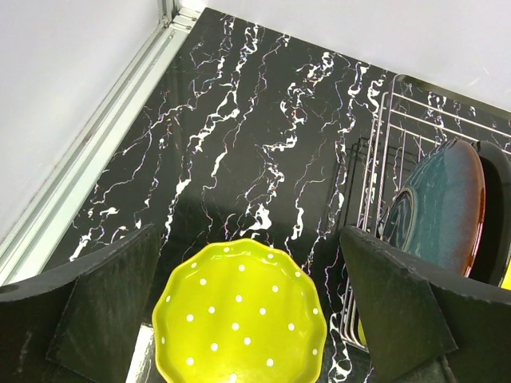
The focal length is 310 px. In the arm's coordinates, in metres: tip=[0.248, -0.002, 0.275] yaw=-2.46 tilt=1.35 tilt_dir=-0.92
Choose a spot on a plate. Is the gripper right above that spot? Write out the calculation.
Plate: pixel (238, 323)
Going straight down, the gripper lands at: (220, 305)
Offset right in the image ≈ 0.022 m
Offset up in the image ≈ -0.019 m
Image right, in the arm's axes = (cos(yaw), sin(yaw)) = (cos(-2.46), sin(-2.46)) = (-0.777, -0.630)
Image up, in the arm's axes = (-sin(yaw), cos(yaw)) = (0.630, -0.777)
Move = offset right × image right + offset up × image up = 0.022 × (-0.777, -0.630) + (-0.019) × (0.630, -0.777) = (-0.029, 0.001) m
New position = tip + move = (0.248, -0.002) + (-0.029, 0.001) = (0.219, -0.001) m
Length of the move = √((-0.029)² + 0.001²) = 0.029 m
Lined up (within 0.02 m)? 0.029 ≥ 0.02, so no
